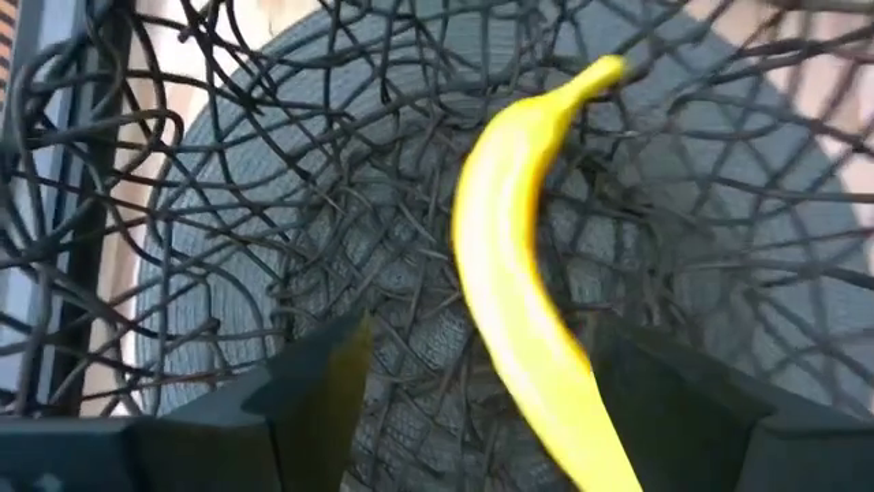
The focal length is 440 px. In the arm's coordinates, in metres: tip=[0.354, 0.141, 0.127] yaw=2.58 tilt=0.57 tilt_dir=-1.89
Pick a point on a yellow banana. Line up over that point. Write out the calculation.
Yellow banana: pixel (538, 356)
Going straight down, the gripper lands at: (493, 332)
Offset right in the image ≈ 0.017 m
Offset up in the image ≈ -0.010 m
Image right, in the arm's axes = (cos(yaw), sin(yaw)) = (cos(2.58), sin(2.58)) = (-0.846, 0.533)
Image up, in the arm's axes = (-sin(yaw), cos(yaw)) = (-0.533, -0.846)
Move = offset right * image right + offset up * image up = 0.017 * (-0.846, 0.533) + (-0.010) * (-0.533, -0.846) = (-0.009, 0.018) m
Target = tip + move = (0.354, 0.141) + (-0.009, 0.018) = (0.345, 0.159) m
Distance to move = sqrt((-0.009)^2 + 0.018^2) = 0.02012 m
Lined up before the move (within 0.02 m)? 0.02012 >= 0.02, so no
